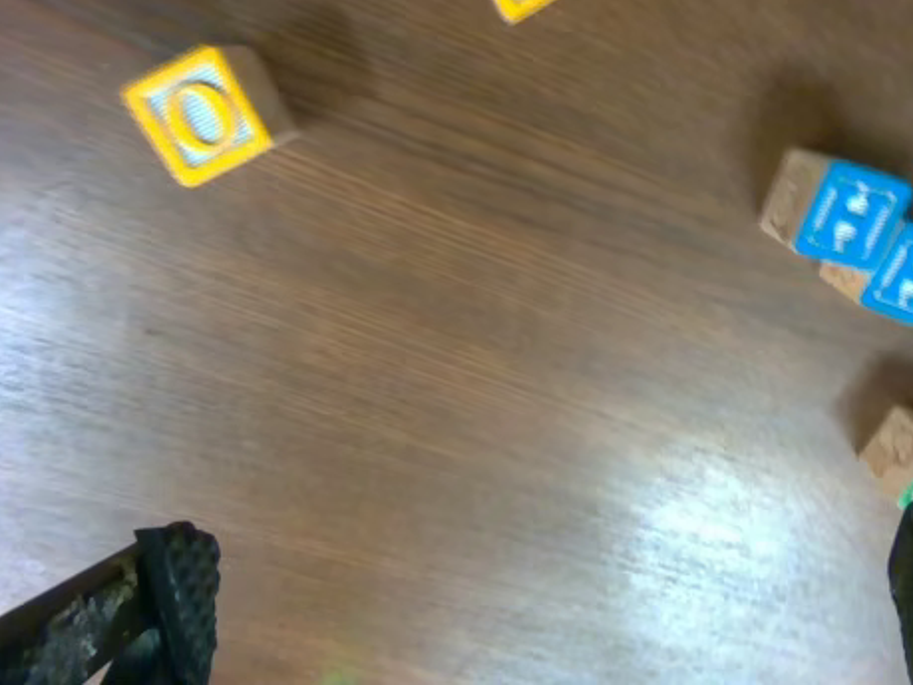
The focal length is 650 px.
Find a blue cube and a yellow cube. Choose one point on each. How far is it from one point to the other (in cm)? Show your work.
Blue cube: at (862, 200), depth: about 20.3 cm
Yellow cube: at (203, 104), depth: about 18.1 cm
Offset in the image plane: about 19.8 cm
Depth offset = 20.3 - 18.1 = 2.2 cm
Total distance = sqrt(offset in the image plane^2 + depth offset^2) = sqrt(19.8^2 + 2.2^2) = 19.9 cm
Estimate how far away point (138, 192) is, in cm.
21.9
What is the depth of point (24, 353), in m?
0.240
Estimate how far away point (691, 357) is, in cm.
25.6
